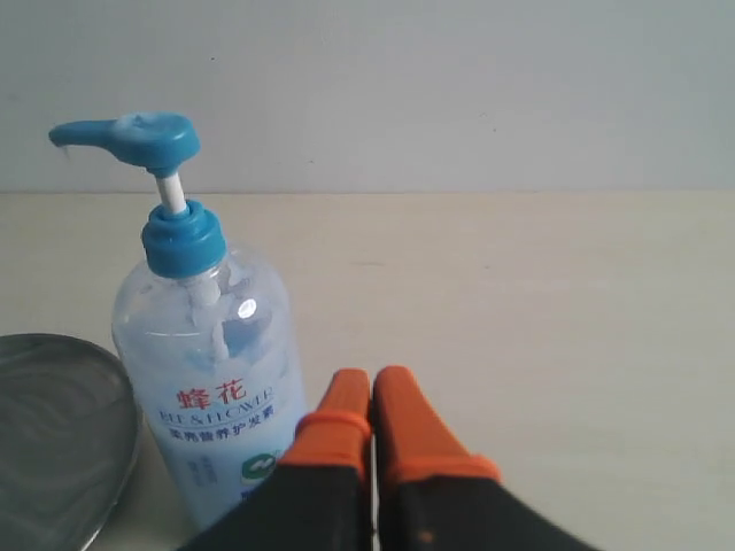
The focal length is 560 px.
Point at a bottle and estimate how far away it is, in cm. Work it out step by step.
Pixel: (213, 367)
Edge pixels: (112, 335), (274, 271)
Size in the image = √((274 − 112)² + (335 − 271)²) = 174 px
Actual size ≈ 8.0 cm
Distance from the camera = focal length × actual size ÷ size in the image = 560 × 8.0 ÷ 174 = 25.7 cm
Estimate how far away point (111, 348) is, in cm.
49.9
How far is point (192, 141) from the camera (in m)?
0.231
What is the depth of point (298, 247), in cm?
60.3
